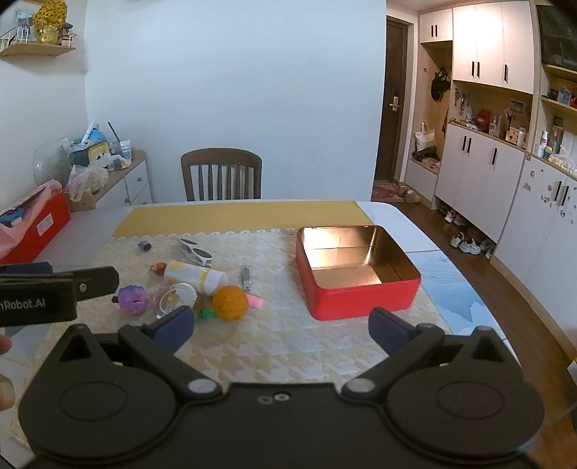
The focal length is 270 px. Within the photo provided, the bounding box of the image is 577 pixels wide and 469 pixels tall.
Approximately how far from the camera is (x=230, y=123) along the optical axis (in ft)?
4.008

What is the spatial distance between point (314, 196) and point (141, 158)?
3.156 ft

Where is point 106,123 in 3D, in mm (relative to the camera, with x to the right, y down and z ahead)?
(-926, -646, 1074)

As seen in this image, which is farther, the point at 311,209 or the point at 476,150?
the point at 476,150

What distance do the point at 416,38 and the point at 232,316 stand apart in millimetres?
3360

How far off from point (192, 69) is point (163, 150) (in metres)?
0.448

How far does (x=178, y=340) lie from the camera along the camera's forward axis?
10.6 cm

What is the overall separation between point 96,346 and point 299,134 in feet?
4.542

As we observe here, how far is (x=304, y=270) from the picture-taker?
0.434m

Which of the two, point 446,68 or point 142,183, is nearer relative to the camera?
point 142,183

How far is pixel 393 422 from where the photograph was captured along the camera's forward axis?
4.3 cm

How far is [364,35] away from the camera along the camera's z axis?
102.5cm

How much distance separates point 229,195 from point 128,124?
26.97 inches

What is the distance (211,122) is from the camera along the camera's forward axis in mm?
1202

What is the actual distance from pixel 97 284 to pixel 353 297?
322 millimetres

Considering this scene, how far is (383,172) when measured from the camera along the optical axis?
309.0 cm

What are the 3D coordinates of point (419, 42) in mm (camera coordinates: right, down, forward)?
(1529, -2293, 2051)

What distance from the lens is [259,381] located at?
0.303m

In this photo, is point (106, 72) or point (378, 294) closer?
point (378, 294)

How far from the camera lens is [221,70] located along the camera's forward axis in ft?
3.493

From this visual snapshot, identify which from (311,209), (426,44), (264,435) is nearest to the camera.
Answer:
(264,435)

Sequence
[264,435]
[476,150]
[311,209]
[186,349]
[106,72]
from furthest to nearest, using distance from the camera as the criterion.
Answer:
[476,150] → [106,72] → [311,209] → [186,349] → [264,435]

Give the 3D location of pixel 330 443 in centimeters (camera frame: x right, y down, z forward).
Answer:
(0.9, 3.7, 4.0)
